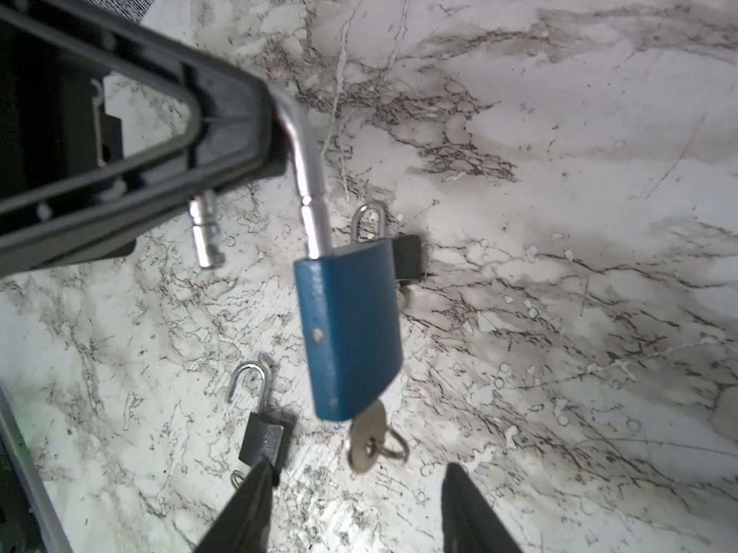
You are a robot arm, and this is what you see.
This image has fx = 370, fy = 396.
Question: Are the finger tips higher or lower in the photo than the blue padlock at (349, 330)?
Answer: lower

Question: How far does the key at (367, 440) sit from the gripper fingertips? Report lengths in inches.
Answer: 0.5 inches

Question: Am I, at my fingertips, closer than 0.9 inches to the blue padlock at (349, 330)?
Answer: nope

